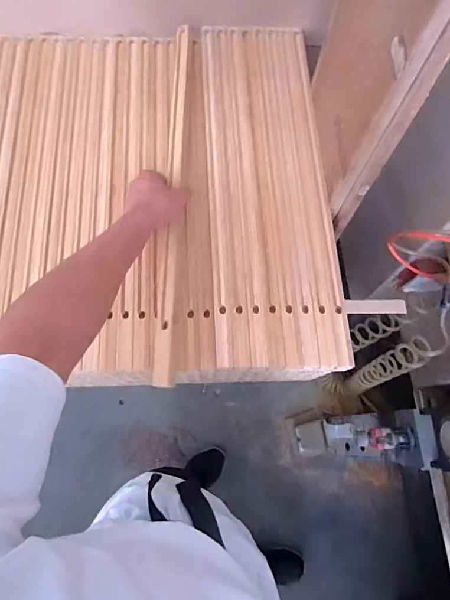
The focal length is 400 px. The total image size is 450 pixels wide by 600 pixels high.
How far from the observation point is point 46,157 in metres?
0.691

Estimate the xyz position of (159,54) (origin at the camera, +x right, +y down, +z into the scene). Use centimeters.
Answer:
(-12.9, -48.1, 77.8)

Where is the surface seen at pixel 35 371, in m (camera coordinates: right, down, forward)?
(-0.141, 0.053, 0.296)

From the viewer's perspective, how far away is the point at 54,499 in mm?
1446

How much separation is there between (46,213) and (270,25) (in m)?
0.565

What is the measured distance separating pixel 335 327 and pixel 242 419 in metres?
0.935

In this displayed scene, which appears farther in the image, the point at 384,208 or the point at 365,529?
the point at 365,529

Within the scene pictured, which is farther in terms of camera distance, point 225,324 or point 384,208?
point 384,208

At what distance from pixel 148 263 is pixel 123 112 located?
1.036 feet

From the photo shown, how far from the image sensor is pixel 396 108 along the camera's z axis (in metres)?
0.436

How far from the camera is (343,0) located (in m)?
0.563

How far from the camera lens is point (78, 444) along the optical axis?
1.488 meters

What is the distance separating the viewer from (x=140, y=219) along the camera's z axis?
0.507m

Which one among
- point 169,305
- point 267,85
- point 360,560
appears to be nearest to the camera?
point 169,305

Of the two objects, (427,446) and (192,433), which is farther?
(192,433)

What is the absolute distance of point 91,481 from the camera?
4.789 ft

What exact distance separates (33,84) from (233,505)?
51.80 inches

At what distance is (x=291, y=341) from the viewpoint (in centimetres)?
56.4

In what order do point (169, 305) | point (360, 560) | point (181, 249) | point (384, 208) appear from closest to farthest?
point (169, 305) < point (181, 249) < point (384, 208) < point (360, 560)

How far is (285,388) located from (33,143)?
1.096 metres

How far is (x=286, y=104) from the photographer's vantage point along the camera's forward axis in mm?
717

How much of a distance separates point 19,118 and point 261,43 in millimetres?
477

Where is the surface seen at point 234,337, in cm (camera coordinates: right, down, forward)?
(1.4, 5.3, 56.1)
